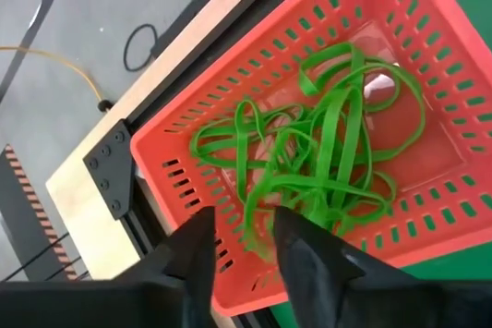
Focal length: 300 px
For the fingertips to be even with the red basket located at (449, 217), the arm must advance 0.4 in.
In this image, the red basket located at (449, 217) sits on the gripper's right.
